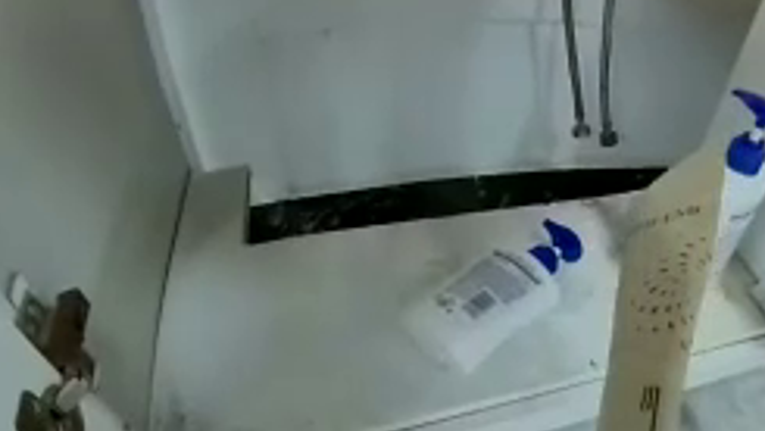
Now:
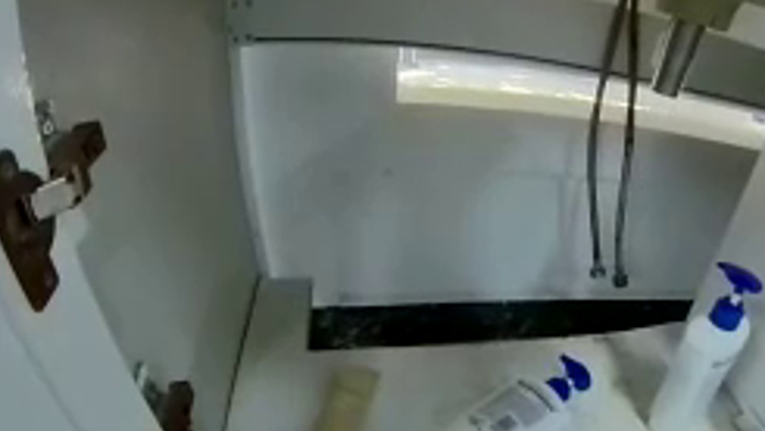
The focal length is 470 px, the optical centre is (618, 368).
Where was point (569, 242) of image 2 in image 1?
[546, 100]
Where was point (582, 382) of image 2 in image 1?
[571, 251]
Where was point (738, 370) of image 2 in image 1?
[755, 229]
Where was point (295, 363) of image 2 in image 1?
[232, 262]
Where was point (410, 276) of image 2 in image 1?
[366, 156]
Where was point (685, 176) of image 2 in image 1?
[678, 18]
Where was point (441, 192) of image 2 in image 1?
[392, 50]
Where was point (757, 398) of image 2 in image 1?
out of view
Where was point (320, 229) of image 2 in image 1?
[253, 109]
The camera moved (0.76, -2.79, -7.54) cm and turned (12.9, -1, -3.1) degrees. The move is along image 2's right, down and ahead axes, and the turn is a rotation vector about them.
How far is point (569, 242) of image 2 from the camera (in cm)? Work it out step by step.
In image 1: (546, 100)
Lens distortion: too large to triangulate
Depth by eye ≈ 77.6 cm
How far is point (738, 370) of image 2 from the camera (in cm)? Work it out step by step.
In image 1: (755, 229)
Lens distortion: small
Corrected for the turn = (755, 229) rotated by (-12.9, 1, 3.1) degrees = (763, 346)
Shift in x = 763 - 738 = 25 px
Pixels from centre = 763 - 618 = 145 px
Depth = (focal length · move right - pixels from centre · move ahead) / shift = (470 · 0.76 - 145 · (-7.54)) / 25 = (357.2 - (-1093.3)) / 25 = 1450.5 / 25 = 58.0 cm
